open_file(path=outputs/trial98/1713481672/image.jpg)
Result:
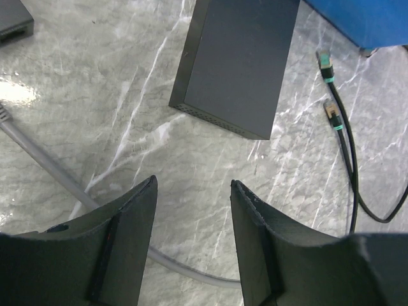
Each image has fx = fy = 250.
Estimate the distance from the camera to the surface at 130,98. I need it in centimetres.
18
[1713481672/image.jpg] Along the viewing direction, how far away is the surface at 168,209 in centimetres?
21
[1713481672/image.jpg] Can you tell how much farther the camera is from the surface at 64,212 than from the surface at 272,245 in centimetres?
10
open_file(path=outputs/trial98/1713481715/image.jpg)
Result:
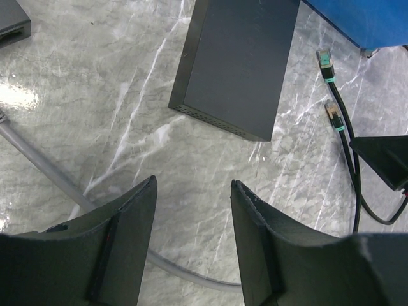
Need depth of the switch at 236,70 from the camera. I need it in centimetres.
21
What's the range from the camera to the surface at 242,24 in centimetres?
21
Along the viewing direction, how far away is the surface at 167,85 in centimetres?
20
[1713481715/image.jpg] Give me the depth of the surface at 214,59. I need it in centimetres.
19
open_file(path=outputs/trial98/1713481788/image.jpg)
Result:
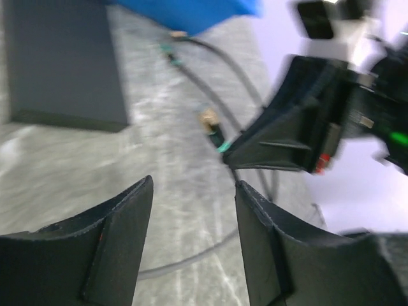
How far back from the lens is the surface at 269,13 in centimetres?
78
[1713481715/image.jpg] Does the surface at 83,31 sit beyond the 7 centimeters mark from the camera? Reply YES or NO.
YES
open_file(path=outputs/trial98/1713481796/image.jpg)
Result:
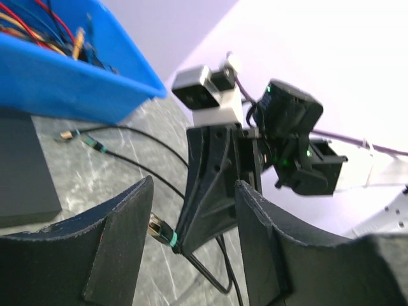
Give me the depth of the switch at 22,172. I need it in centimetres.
28
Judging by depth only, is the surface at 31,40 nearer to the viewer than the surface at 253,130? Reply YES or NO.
NO
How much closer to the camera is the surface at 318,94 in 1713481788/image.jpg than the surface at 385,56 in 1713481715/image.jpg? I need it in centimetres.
22
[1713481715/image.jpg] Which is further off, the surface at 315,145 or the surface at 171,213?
surface at 315,145
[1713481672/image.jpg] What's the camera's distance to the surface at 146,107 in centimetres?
19
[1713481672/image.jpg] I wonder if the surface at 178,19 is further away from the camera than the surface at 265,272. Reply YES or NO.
YES
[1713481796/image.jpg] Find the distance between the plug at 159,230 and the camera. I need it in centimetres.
18
